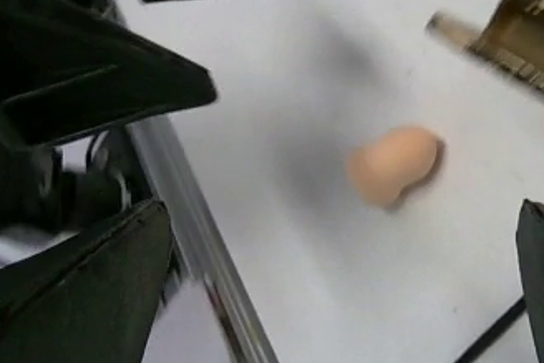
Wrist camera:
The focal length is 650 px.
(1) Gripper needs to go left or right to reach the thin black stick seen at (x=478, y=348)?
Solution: Right
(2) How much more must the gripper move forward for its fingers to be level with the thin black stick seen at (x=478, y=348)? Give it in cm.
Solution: 4.6cm
